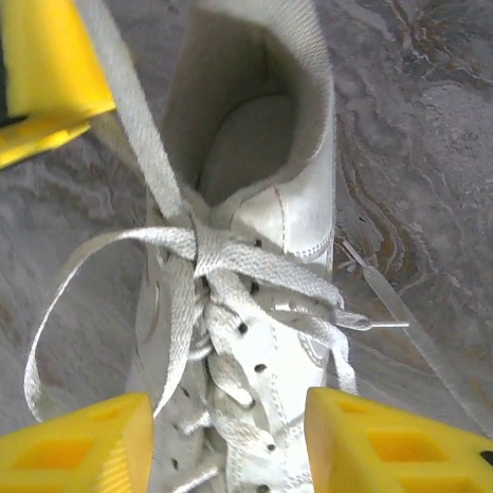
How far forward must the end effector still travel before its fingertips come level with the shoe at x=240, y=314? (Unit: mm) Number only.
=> 37
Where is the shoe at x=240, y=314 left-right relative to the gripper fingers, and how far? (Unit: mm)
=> right 4
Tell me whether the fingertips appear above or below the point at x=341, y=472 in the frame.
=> above
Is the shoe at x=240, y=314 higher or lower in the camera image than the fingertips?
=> higher
